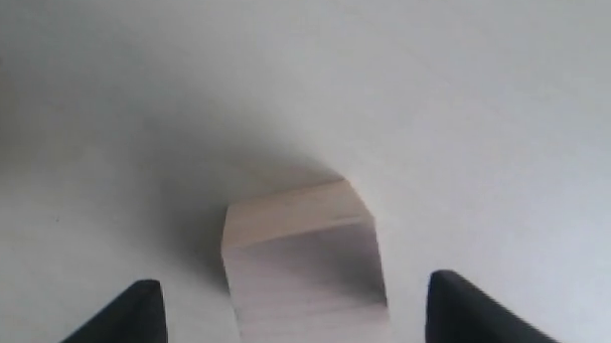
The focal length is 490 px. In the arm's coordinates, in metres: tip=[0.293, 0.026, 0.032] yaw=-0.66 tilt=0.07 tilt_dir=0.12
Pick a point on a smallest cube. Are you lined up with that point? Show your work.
Smallest cube: at (304, 279)
Going straight down, the gripper lands at: (291, 297)
Error right in the image ≈ 0.004 m
Error up in the image ≈ 0.005 m
Image right, in the arm's axes = (cos(yaw), sin(yaw)) = (cos(-0.66), sin(-0.66)) = (0.790, -0.613)
Image up, in the arm's axes = (-sin(yaw), cos(yaw)) = (0.613, 0.790)
Move = error right · image right + error up · image up = 0.004 · (0.790, -0.613) + 0.005 · (0.613, 0.790) = (0.006, 0.001) m
Target = tip + move = (0.293, 0.026) + (0.006, 0.001) = (0.299, 0.027) m
Length of the move = √(0.006² + 0.001²) = 0.006 m
Lined up (within 0.02 m)? 0.006 < 0.02, so yes
